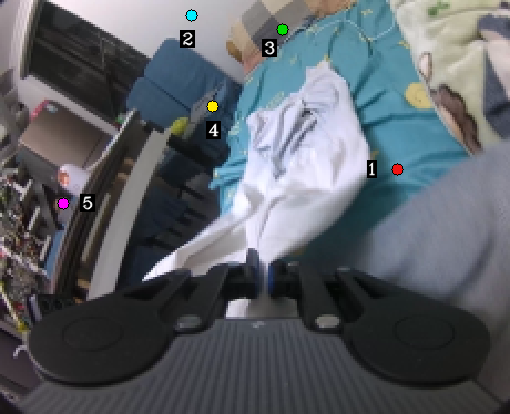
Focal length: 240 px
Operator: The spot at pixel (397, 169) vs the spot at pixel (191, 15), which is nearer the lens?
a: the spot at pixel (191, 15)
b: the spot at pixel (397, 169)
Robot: b: the spot at pixel (397, 169)
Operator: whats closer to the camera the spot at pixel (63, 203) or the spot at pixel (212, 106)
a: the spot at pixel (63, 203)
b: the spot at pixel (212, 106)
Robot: a: the spot at pixel (63, 203)
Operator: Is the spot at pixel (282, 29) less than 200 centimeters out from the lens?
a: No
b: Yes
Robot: b: Yes
